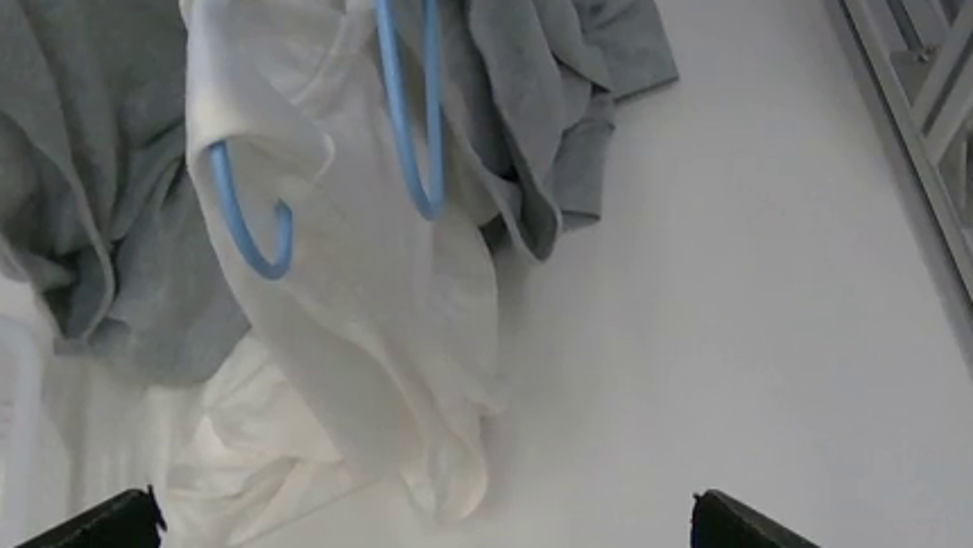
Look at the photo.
As pictured, is the cloth at (381,318) to the left or the right of the gripper fingers? left
Would the fingertips overshoot the cloth at (381,318) if the gripper advanced 20cm? Yes
